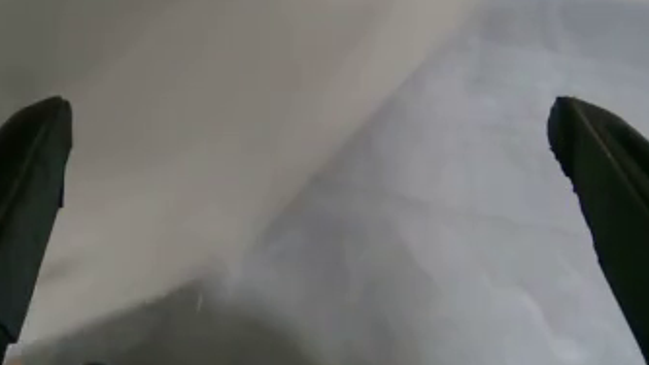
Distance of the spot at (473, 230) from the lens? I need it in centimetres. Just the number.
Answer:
70.7
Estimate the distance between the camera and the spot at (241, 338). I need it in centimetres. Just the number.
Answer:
72.3
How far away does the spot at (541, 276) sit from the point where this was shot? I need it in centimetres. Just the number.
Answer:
70.0
